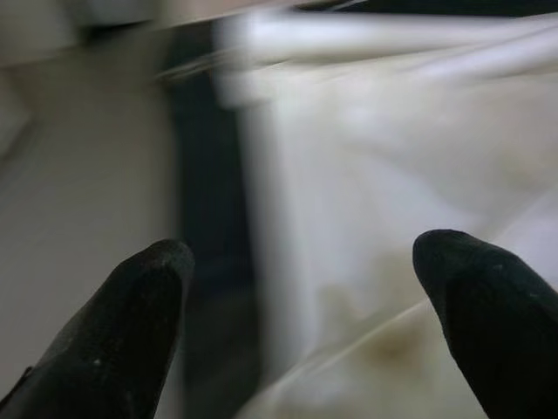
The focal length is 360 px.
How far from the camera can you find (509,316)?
0.064 metres

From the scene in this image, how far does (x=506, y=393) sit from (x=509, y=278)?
0.021 metres

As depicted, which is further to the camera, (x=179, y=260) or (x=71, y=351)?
(x=179, y=260)

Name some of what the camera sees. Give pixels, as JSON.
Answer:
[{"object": "tabletop", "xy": [366, 219]}]

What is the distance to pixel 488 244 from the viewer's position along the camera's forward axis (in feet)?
0.267

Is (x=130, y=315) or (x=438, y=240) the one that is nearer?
(x=130, y=315)

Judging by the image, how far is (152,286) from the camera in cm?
7.3

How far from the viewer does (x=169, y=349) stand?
0.259 feet

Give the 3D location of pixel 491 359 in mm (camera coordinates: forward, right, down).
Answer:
(69, 41, 29)

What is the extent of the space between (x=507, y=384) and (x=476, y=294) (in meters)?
0.017

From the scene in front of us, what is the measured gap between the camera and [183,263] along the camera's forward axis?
90 millimetres

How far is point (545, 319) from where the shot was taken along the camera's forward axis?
61 millimetres

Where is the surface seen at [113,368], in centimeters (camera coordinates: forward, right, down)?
(6.0, -2.9, 2.7)

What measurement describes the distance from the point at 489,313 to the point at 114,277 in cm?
7.5

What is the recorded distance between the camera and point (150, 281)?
0.241 ft

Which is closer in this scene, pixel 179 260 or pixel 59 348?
pixel 59 348

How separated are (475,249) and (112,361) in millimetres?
77

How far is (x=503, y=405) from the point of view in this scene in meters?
0.067
